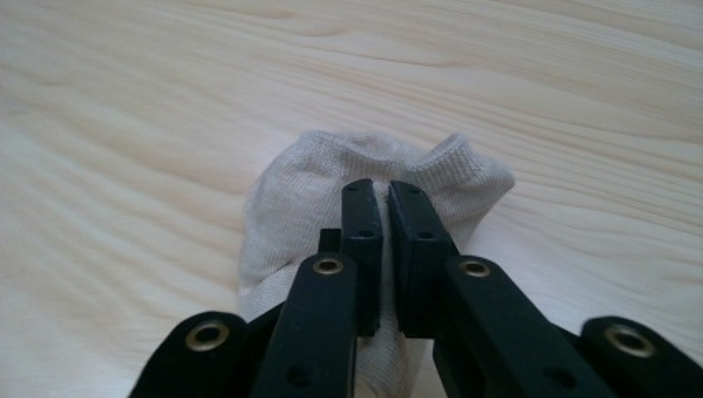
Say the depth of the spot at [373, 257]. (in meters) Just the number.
0.077
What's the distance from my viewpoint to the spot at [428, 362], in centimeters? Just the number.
9.9
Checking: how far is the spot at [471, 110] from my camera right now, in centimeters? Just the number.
16.3
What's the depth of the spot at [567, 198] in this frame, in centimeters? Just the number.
14.1
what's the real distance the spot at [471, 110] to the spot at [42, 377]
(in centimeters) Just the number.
19.2
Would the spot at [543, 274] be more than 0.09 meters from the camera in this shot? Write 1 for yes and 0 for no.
1
